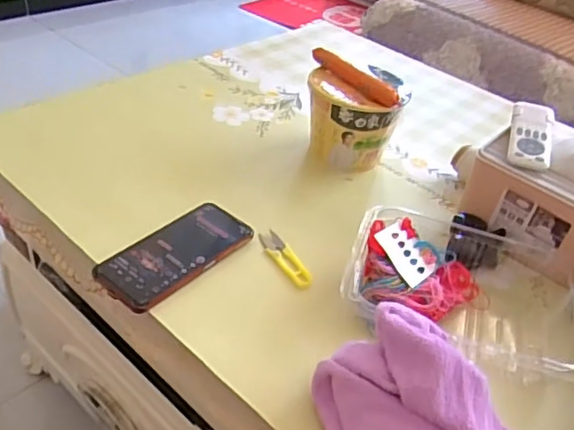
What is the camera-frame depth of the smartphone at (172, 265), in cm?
61.0
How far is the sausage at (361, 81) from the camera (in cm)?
75.0
